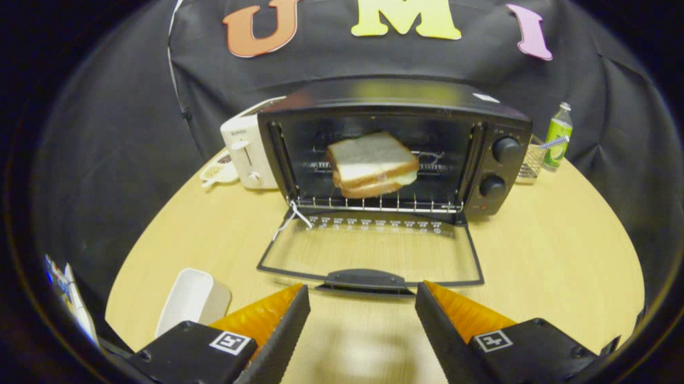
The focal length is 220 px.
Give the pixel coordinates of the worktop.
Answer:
(556, 253)

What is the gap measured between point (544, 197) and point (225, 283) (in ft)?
1.964

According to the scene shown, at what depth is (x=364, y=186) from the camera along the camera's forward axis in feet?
0.841

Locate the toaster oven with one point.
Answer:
(444, 141)

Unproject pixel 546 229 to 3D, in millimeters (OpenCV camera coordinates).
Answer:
(343, 69, 245)

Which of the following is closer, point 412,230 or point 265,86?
point 412,230

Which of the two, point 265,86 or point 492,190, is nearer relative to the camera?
point 492,190

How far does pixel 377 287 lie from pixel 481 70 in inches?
29.71

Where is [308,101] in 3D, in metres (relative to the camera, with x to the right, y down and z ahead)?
(-0.044, -0.128, 0.248)

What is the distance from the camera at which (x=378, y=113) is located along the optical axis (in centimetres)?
22.0

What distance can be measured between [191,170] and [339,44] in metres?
0.789

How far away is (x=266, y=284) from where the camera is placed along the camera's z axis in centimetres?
25.1

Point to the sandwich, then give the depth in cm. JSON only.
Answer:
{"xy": [373, 165], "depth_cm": 26.2}

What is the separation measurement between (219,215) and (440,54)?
2.532 ft

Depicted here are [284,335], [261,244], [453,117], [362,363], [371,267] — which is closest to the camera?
[284,335]

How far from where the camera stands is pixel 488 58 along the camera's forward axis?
0.454m

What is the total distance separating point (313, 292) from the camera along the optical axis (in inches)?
9.39

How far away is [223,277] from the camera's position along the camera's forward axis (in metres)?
0.260

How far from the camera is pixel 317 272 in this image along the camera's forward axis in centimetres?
26.0

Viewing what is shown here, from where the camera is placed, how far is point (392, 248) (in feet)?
0.914
